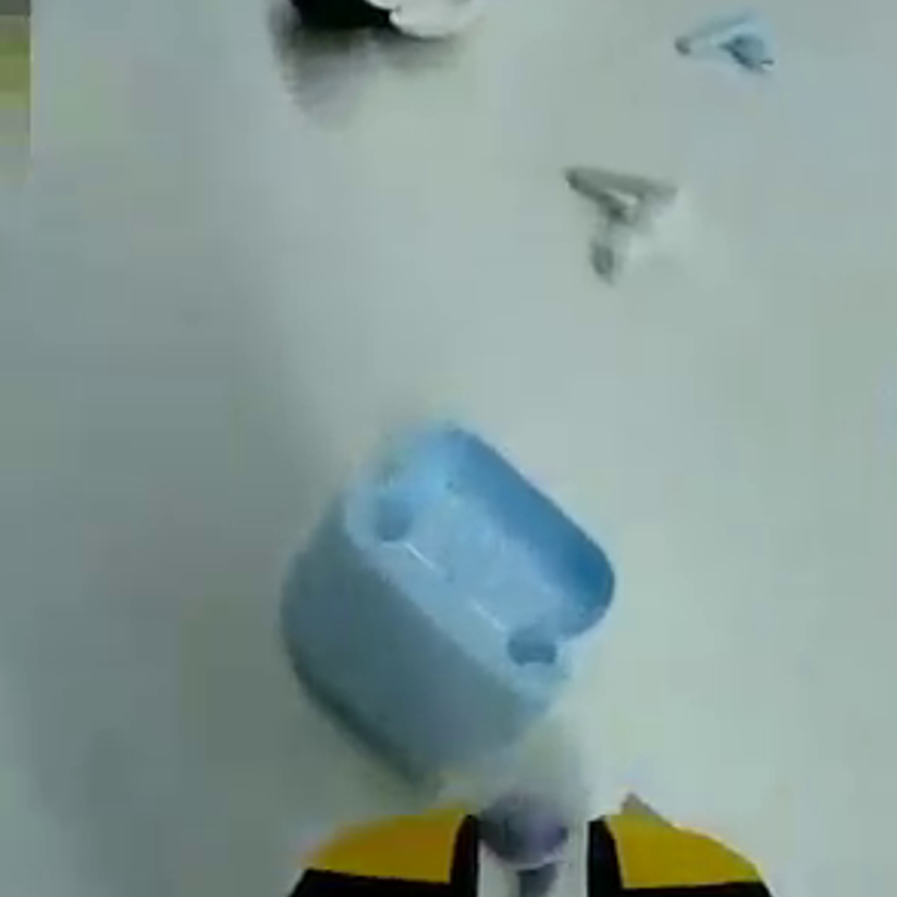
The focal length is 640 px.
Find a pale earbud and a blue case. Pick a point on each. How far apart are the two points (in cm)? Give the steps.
Pale earbud: pixel (533, 843), depth ~ 11.7 cm
Blue case: pixel (442, 591), depth ~ 10.1 cm
Difference across the image ~ 5.5 cm
Depth difference = 11.7 - 10.1 = 1.6 cm
Straight-line distance = sqrt(difference across the image**2 + depth difference**2) = sqrt(5.5**2 + 1.6**2) = 5.7 cm
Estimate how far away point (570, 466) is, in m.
0.137
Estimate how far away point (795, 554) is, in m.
0.142
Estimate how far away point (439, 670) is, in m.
0.101
